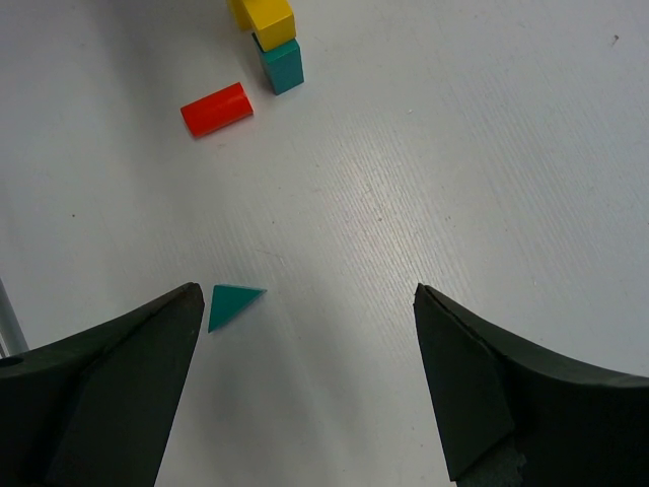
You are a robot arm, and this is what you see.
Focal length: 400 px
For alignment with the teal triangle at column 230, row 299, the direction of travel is left.
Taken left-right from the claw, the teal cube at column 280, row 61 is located 2.6 centimeters left.
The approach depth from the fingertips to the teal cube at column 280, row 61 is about 19.3 centimeters.
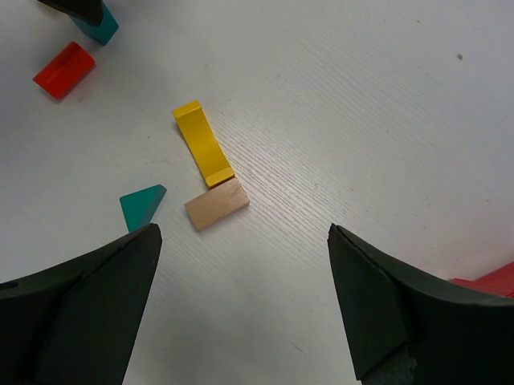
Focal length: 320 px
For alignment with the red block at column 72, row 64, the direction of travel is left.
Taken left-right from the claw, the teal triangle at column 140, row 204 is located 9.0 centimeters left.
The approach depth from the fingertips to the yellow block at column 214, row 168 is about 10.6 centimeters.
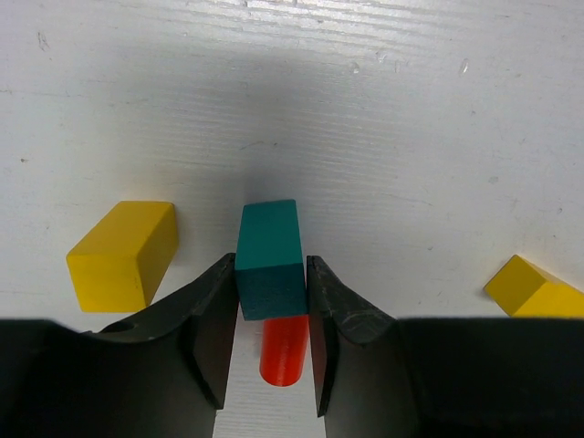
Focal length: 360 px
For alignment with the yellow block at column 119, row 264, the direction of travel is left.
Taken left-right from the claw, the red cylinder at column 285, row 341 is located 0.5 centimeters right.
